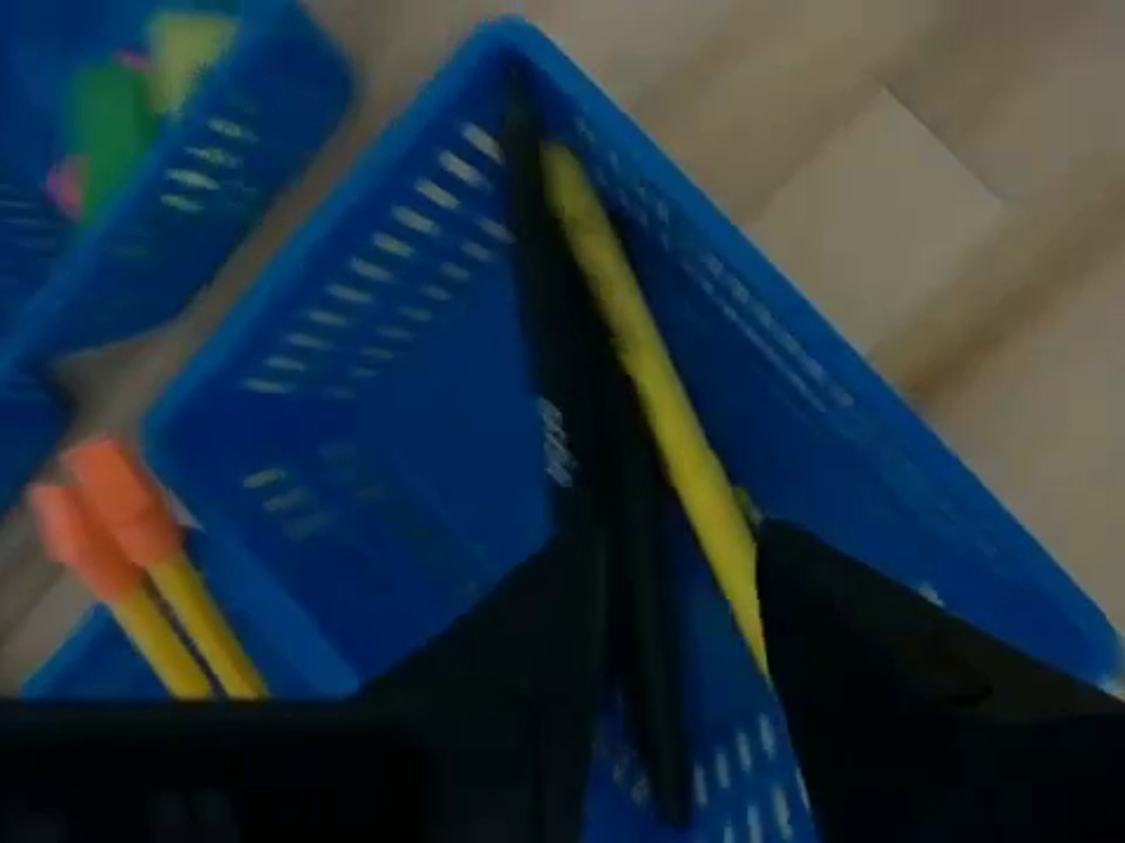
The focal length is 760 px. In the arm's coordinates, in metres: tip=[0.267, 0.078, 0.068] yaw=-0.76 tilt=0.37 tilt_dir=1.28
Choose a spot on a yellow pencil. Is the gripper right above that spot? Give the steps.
Yellow pencil: pixel (699, 478)
Going straight down, the gripper lands at: (715, 512)
Gap right in the image ≈ -0.003 m
Gap up in the image ≈ 0.008 m
Image right, in the arm's axes = (cos(yaw), sin(yaw)) = (cos(-0.76), sin(-0.76)) = (0.725, -0.689)
Image up, in the arm's axes = (-sin(yaw), cos(yaw)) = (0.689, 0.725)
Move = gap right × image right + gap up × image up = -0.003 × (0.725, -0.689) + 0.008 × (0.689, 0.725) = (0.003, 0.008) m
Goal = tip + move = (0.267, 0.078) + (0.003, 0.008) = (0.270, 0.086) m
Length of the move = √(0.003² + 0.008²) = 0.009 m
Lined up (within 0.02 m)? 0.009 < 0.02, so yes
